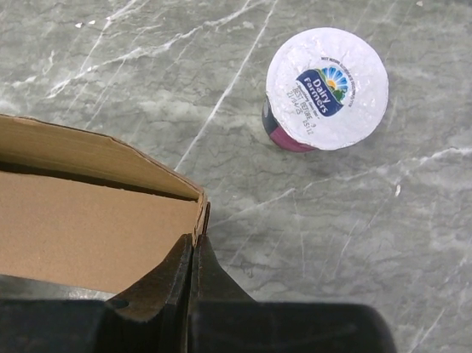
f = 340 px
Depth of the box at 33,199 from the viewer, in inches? approximately 6.3 in
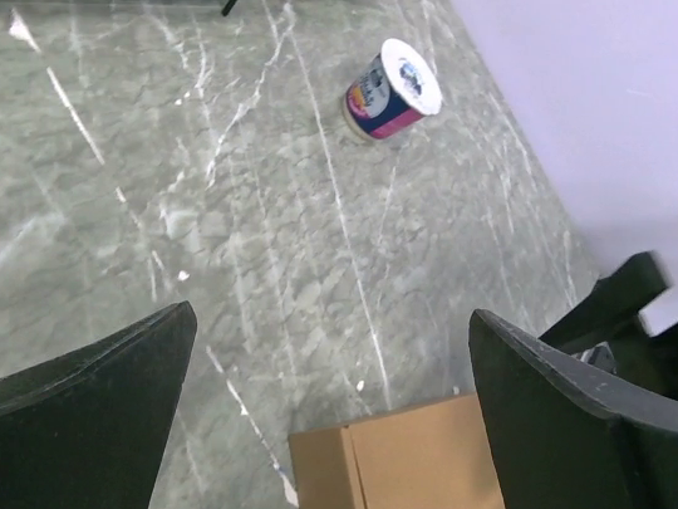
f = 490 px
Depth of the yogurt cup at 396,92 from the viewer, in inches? approximately 15.3 in
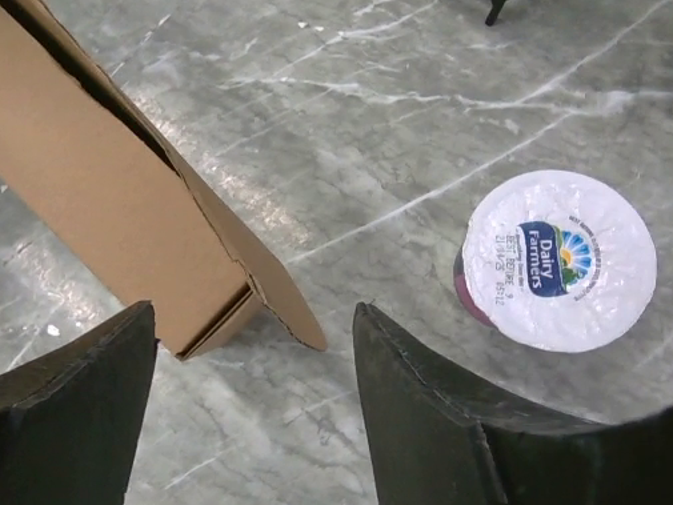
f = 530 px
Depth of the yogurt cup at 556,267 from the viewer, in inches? approximately 8.2 in
